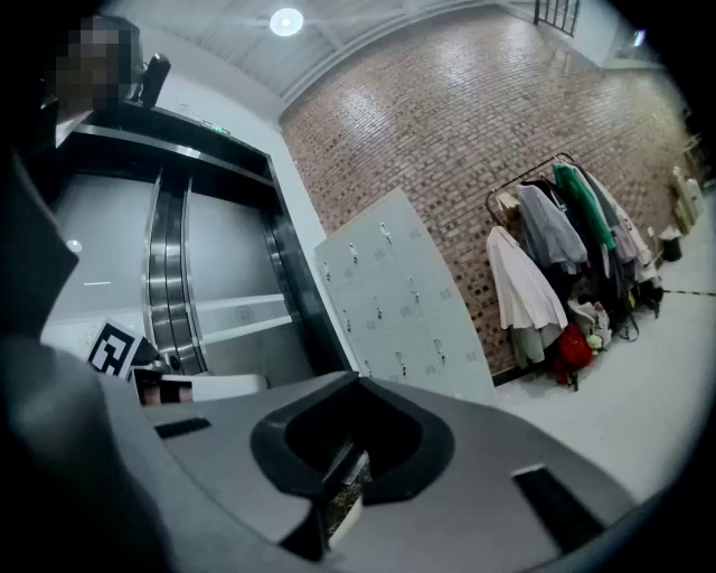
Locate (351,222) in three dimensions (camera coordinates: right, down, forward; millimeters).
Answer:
(-49, -489, 1299)

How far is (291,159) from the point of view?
2220mm

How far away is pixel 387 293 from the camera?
3.880ft

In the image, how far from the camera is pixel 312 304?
4.194ft

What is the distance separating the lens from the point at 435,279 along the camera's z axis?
1.027 m

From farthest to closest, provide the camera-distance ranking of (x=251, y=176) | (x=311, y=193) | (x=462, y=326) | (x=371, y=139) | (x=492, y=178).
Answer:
1. (x=311, y=193)
2. (x=371, y=139)
3. (x=251, y=176)
4. (x=492, y=178)
5. (x=462, y=326)

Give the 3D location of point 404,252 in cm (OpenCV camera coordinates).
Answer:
(31.7, -21.2, 111.8)

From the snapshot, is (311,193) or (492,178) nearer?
(492,178)

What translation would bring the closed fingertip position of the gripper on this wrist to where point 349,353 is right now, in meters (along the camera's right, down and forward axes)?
(-0.061, 0.510, 1.195)

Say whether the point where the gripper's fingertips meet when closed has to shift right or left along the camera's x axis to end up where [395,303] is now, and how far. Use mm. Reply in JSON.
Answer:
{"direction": "right", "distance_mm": 268}

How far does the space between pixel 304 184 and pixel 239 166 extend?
895 mm

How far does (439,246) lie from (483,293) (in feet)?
1.828

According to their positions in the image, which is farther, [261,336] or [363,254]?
[363,254]

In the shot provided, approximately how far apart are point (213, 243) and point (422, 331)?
1.605 meters

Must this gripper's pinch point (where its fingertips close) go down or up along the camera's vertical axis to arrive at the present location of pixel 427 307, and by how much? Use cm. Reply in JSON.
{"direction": "down", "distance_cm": 10.3}

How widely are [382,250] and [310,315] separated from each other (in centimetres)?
74.3

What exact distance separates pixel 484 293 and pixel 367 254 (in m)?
1.038

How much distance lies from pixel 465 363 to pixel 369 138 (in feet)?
7.967

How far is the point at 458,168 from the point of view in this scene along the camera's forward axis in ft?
4.094

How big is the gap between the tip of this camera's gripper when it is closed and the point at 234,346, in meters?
1.083

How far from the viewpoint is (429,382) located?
104.6 cm

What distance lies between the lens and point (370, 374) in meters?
1.256

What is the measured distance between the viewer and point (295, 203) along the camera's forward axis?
1757 mm

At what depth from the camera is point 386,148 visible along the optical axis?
5.104 feet

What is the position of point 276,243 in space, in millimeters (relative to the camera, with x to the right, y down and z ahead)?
(-755, -373, 1461)

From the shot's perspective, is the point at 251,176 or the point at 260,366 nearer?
the point at 260,366

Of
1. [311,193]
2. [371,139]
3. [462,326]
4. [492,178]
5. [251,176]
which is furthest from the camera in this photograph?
[311,193]
